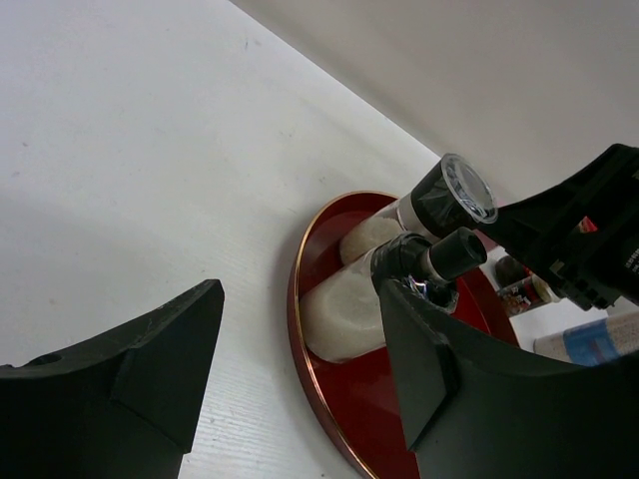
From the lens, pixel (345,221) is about 0.397 m away.
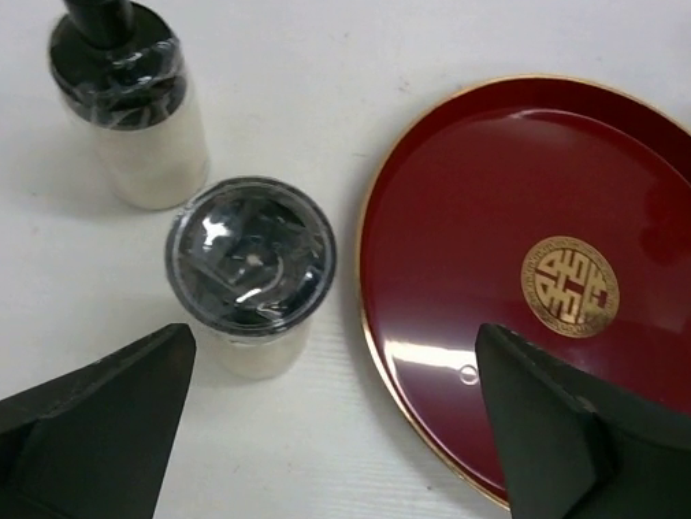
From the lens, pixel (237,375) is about 0.306 m away.
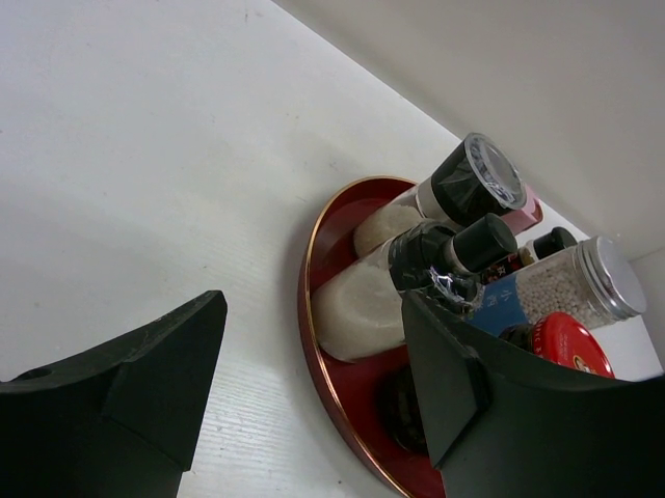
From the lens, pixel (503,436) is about 0.065 m away.
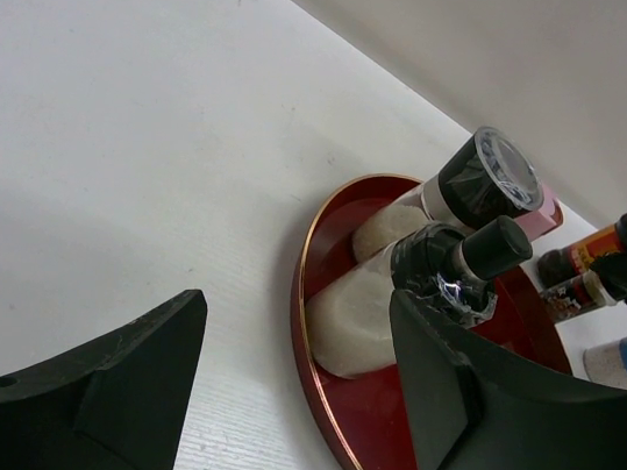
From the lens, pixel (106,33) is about 0.333 m away.
